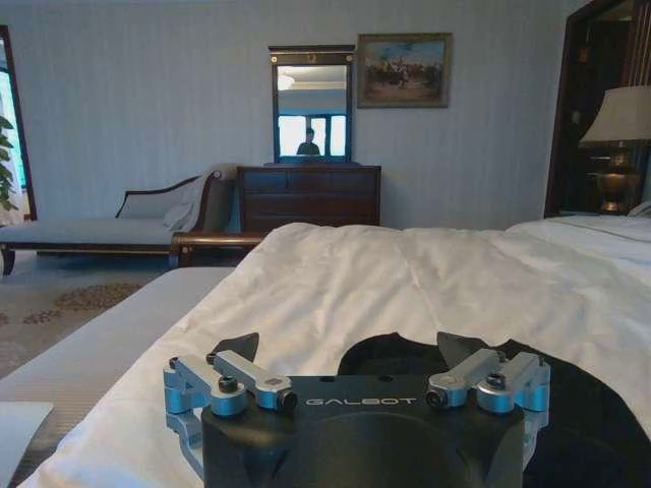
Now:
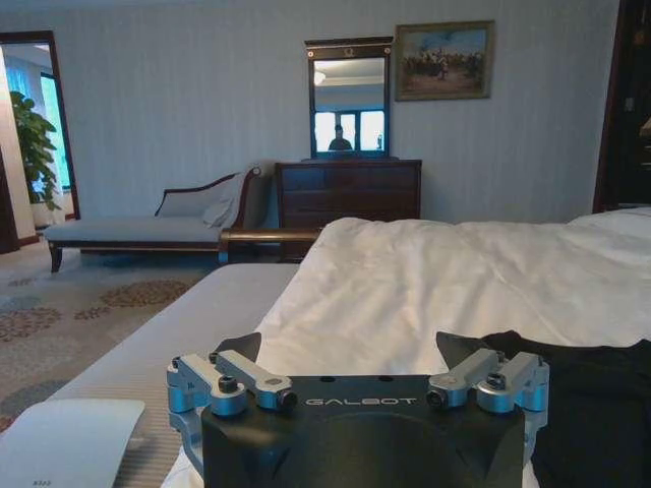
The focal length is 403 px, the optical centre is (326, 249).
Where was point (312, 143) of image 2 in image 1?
[276, 148]
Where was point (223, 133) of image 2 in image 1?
[186, 135]
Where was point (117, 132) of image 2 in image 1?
[76, 132]
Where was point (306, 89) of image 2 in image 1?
[270, 94]
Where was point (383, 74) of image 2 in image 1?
[346, 81]
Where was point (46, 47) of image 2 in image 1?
[1, 41]
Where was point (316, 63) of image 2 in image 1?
[280, 68]
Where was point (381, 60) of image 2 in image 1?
[344, 67]
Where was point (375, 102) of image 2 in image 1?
[339, 107]
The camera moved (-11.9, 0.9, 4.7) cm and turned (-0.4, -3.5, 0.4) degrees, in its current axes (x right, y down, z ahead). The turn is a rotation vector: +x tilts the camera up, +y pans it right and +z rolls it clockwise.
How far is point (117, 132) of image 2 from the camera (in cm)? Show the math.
In image 1: (76, 132)
Lens distortion: small
Without the rotation = (76, 132) rotated by (0.4, 3.5, -0.4) degrees = (108, 135)
Disparity in x = 108 - 117 = -9 px, too small to triangulate
Depth by eye ≈ 377.3 cm
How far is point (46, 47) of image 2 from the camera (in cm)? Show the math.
In image 1: (1, 41)
Lens distortion: small
Without the rotation = (1, 41) rotated by (0.4, 3.5, -0.4) degrees = (37, 49)
Disparity in x = 37 - 46 = -9 px, too small to triangulate
Depth by eye ≈ 374.1 cm
